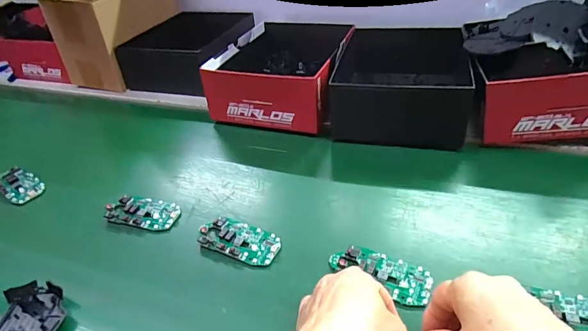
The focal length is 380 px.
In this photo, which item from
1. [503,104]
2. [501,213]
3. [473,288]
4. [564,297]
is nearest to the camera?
[473,288]

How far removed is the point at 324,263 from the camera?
1.269ft

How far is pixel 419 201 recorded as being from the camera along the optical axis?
0.45 m

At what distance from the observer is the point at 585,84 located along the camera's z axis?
43.2cm

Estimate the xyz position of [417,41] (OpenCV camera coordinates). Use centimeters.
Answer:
(24.6, -24.7, 75.8)

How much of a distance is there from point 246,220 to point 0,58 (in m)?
0.76

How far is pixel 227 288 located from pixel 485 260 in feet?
0.84

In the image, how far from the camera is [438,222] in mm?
419

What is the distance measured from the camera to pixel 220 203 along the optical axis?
0.47m

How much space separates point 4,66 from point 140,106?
349 millimetres

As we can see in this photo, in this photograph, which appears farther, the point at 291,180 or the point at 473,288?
the point at 291,180

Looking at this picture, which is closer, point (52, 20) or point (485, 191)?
point (485, 191)

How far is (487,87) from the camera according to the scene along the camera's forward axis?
0.47 m

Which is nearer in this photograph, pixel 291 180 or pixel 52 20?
pixel 291 180

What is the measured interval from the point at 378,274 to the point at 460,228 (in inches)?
4.48

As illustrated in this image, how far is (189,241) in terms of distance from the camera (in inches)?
16.85

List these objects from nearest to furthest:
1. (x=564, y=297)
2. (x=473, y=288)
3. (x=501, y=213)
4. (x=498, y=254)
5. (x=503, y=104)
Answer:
(x=473, y=288) < (x=564, y=297) < (x=498, y=254) < (x=501, y=213) < (x=503, y=104)

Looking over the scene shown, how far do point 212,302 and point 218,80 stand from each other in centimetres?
32.9

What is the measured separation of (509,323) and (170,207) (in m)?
0.38

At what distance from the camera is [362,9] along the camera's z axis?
81.6cm

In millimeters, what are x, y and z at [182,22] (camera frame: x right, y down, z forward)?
(-252, -323, 863)

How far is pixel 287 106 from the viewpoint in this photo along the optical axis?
0.55m

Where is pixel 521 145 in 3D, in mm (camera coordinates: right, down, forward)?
(299, -26, 500)
